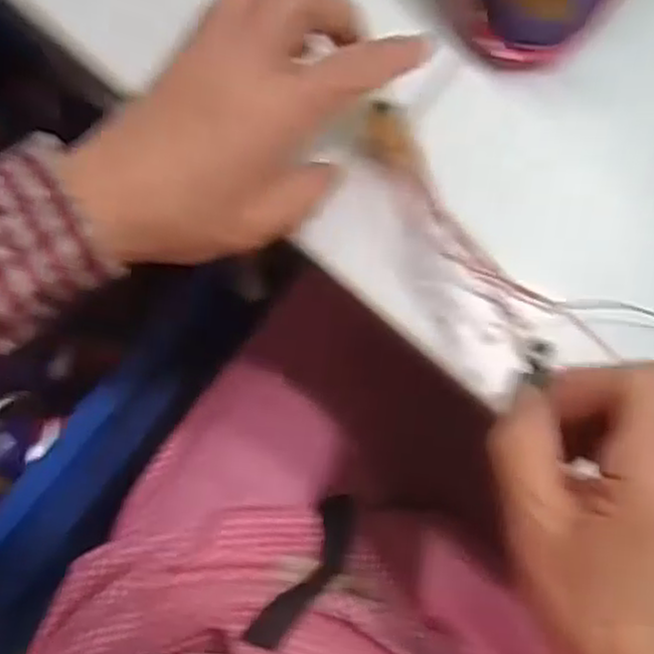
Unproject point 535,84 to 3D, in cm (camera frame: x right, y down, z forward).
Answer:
(11.5, -13.1, 44.3)

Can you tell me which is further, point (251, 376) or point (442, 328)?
point (251, 376)

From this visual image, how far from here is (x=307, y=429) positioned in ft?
1.700

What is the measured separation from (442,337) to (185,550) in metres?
0.219

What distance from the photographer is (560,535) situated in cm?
25.5

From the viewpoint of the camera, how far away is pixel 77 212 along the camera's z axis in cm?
27.7

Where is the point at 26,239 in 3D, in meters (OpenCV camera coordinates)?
(-0.106, -0.029, 0.276)

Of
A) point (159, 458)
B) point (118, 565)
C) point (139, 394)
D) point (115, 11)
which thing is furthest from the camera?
point (139, 394)

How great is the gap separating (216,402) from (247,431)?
35 millimetres

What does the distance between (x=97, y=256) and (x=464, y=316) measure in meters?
0.161

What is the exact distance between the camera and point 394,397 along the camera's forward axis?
52.0 centimetres

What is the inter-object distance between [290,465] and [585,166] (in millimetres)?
254

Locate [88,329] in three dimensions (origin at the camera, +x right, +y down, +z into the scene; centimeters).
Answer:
(-21.5, 0.6, 69.1)

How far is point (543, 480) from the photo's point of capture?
0.263 meters

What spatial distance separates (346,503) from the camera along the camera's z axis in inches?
18.59

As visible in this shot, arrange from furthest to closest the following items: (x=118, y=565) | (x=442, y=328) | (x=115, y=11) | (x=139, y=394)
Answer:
(x=139, y=394) → (x=118, y=565) → (x=115, y=11) → (x=442, y=328)

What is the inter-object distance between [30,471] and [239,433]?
0.187 m

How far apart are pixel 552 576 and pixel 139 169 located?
20.1 centimetres

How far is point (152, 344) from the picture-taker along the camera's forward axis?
61.1cm

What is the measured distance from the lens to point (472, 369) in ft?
1.141

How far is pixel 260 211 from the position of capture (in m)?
0.310

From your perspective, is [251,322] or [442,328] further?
[251,322]
